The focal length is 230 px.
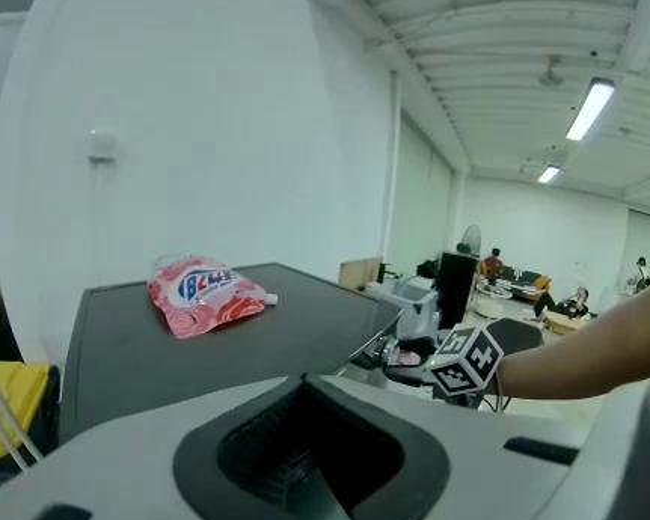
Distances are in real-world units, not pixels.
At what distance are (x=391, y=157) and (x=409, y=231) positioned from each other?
1.273m

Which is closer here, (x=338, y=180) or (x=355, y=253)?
(x=338, y=180)

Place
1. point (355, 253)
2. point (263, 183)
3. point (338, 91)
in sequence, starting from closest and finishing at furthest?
point (263, 183) → point (338, 91) → point (355, 253)

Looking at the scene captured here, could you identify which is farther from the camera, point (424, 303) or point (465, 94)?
point (465, 94)

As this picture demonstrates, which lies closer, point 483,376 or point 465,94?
point 483,376

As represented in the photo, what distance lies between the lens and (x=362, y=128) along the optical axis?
1534 millimetres

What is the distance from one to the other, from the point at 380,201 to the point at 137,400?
1.985 meters

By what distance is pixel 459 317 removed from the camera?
2.422 m

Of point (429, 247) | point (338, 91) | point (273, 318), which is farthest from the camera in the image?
point (429, 247)

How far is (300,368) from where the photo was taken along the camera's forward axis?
11.23 inches

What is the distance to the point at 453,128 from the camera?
10.043 ft

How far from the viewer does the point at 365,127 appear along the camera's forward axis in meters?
1.561

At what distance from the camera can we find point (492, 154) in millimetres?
3639

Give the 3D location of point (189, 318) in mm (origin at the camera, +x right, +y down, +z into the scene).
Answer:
(-232, 103, 345)

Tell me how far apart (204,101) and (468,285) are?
2754 mm

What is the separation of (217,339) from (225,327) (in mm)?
38

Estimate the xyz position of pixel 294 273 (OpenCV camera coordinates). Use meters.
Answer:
(-0.094, 0.043, 0.711)

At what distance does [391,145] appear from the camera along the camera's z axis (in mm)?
1883

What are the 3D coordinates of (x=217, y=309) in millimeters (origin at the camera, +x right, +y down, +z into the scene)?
(-188, 89, 371)

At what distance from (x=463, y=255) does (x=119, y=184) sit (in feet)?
9.284

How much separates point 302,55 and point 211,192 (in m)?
0.931

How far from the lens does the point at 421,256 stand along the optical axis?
3.609m

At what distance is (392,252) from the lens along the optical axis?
8.738 ft
